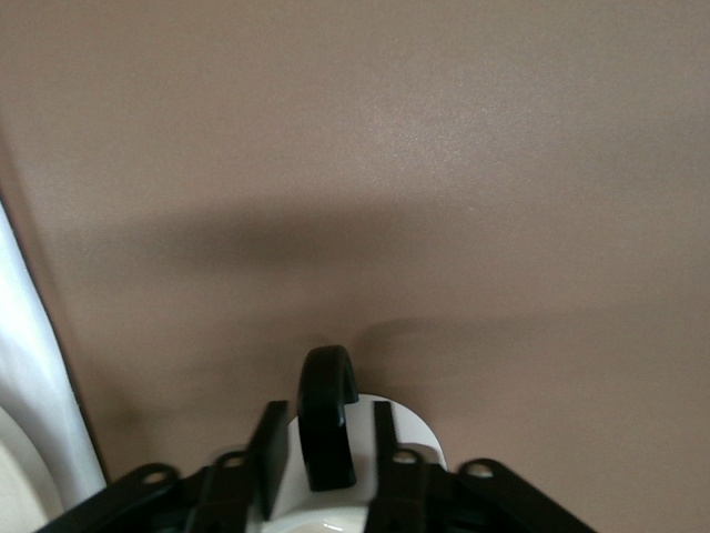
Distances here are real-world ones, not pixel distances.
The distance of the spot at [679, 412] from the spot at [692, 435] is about 0.6 inches.
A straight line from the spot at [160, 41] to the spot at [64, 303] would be 5.2 inches long.
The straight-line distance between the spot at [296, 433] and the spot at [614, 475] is 6.5 inches.
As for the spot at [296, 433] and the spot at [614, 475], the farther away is the spot at [614, 475].
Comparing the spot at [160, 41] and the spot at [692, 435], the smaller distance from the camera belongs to the spot at [160, 41].
